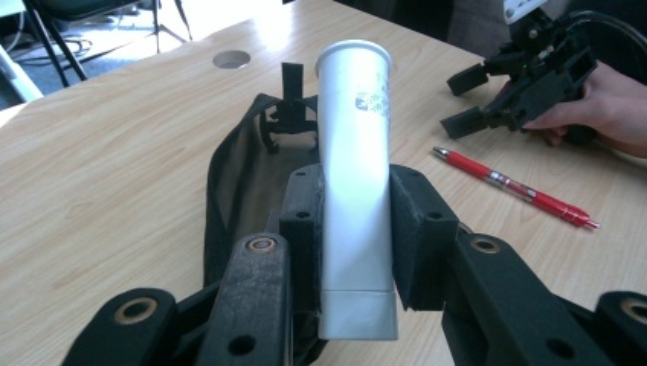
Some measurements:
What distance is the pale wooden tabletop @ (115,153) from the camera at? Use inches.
12.7 inches.
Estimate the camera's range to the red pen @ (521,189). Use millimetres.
291 millimetres.
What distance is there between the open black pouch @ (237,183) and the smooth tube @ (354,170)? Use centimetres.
18.9 centimetres.
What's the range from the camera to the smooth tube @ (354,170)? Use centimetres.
9.9 centimetres.
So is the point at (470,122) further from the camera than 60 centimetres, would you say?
Nope.
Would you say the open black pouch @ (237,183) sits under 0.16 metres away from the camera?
Nope.
